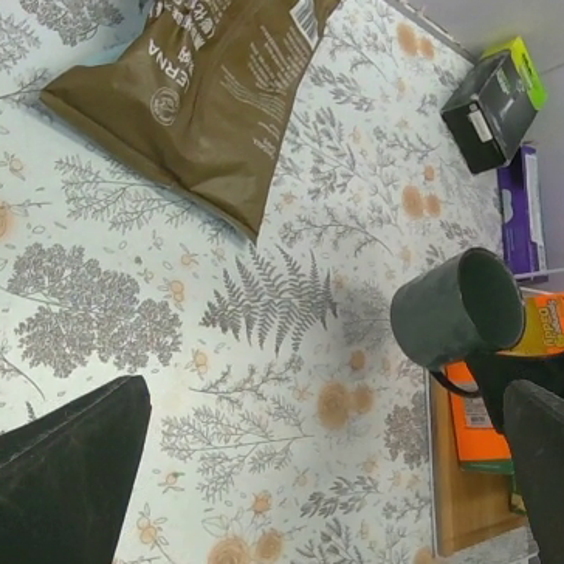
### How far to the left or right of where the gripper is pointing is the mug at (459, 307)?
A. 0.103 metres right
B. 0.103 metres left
A.

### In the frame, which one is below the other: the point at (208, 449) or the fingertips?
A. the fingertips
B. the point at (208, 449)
B.

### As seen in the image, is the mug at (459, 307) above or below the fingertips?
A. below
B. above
B.

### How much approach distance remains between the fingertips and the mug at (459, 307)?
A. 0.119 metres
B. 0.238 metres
B.

